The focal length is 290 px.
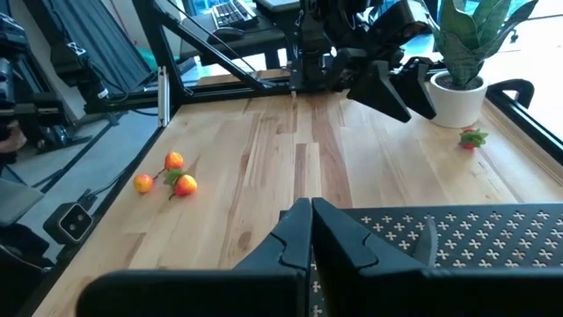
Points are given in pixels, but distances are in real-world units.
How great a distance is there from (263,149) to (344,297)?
1.624 ft

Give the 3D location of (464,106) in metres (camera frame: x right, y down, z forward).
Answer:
(0.317, -0.091, 0.502)

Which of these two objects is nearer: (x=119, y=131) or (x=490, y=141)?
(x=490, y=141)

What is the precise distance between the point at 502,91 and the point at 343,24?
40.5cm

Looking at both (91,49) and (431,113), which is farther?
(91,49)

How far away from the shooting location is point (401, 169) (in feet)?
1.513

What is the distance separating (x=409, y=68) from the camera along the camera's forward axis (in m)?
0.400

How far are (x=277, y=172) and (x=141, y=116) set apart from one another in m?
2.619

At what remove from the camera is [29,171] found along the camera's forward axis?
2127mm

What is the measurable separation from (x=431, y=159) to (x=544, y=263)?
306 mm

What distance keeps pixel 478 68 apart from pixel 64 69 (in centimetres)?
89.6

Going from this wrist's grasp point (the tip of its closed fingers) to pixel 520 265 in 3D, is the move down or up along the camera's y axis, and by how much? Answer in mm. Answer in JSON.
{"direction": "down", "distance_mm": 51}

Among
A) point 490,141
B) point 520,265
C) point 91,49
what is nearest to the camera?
point 520,265

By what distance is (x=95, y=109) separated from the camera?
790 mm

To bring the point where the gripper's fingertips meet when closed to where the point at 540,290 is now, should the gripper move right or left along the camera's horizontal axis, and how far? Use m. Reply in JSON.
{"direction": "right", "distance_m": 0.021}

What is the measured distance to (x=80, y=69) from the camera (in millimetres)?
702

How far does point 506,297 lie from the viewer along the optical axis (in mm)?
35

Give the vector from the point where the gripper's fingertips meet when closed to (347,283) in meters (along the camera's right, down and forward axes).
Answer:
(0.003, 0.010, -0.045)

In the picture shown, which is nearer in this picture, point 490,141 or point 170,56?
point 490,141

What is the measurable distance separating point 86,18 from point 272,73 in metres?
2.625

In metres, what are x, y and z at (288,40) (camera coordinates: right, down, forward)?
(0.008, -0.408, 0.981)

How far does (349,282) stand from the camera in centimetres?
6.2

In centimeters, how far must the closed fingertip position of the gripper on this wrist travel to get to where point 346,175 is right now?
36.8

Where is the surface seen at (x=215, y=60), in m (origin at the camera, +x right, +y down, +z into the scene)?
(-0.176, -0.240, 0.697)

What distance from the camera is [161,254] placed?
0.388 m

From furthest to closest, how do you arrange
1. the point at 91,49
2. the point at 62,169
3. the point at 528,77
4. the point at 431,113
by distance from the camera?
the point at 91,49, the point at 62,169, the point at 528,77, the point at 431,113

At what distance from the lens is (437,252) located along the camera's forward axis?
198mm
